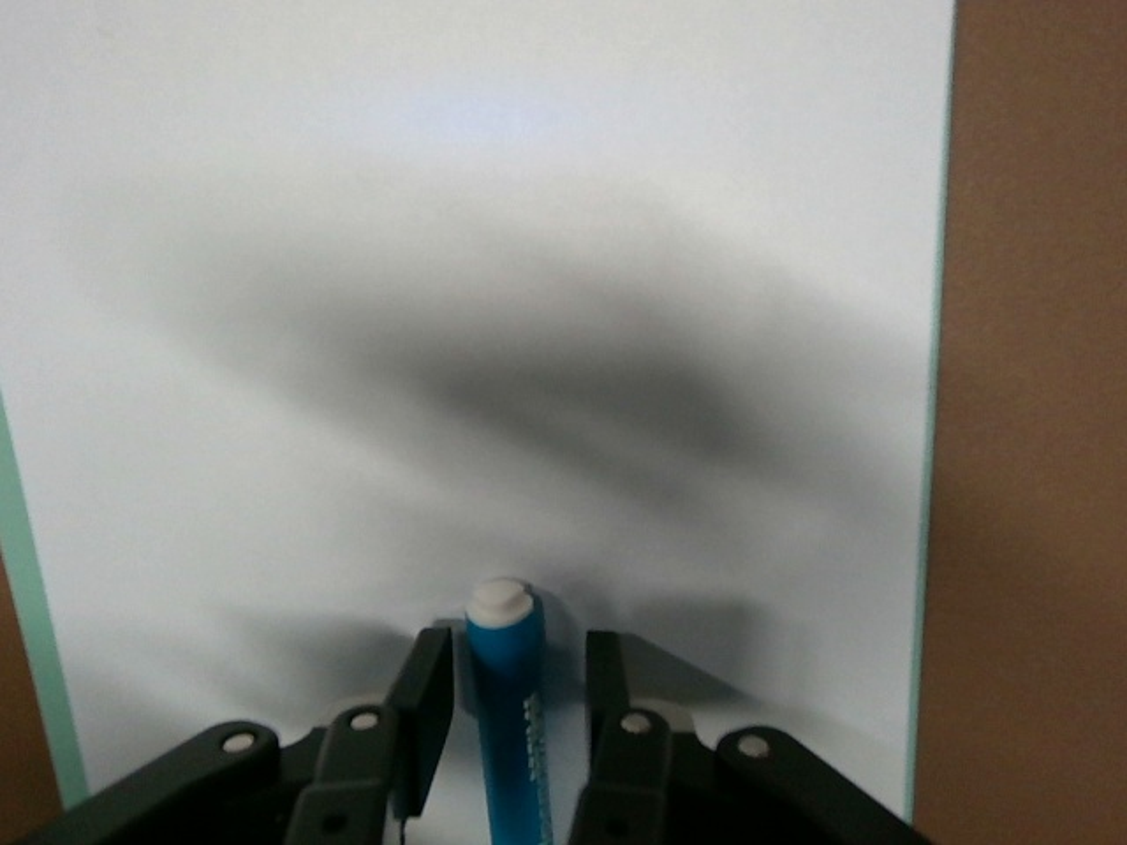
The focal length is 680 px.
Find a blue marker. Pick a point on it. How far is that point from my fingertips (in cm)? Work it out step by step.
Where the fingertips would meet: at (522, 673), depth ≈ 16.4 cm
Blue marker: at (513, 713), depth ≈ 15.2 cm
Forward = object depth - fingertip depth = 15.2 - 16.4 = -1.2 cm
Right of the fingertips ≈ -0.1 cm
Down from the fingertips ≈ 0.5 cm
Straight-line distance = √(forward² + right² + down²) = √((-1.2)² + (-0.1)² + 0.5²) = 1.3 cm
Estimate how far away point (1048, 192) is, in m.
0.136
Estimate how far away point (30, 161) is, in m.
0.148
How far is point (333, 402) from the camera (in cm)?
15.4
